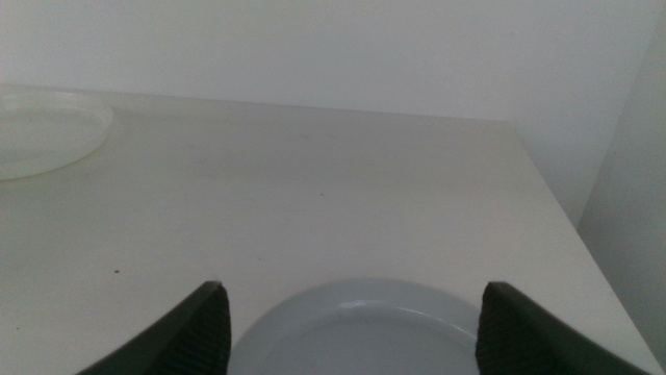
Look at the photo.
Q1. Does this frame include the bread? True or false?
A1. False

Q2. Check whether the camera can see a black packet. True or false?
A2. False

Q3. At which pixel can you see a white bowl, and how far away, in cm?
A3. (47, 131), 53.8 cm

Q4. What distance separates the grey-blue bowl located at (363, 333) from the camera? In cm, please.
A4. 29.9

Q5. Any idea how far point (174, 217) is from point (641, 331)? In cm, please.
A5. 52.5

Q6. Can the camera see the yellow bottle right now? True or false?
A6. False

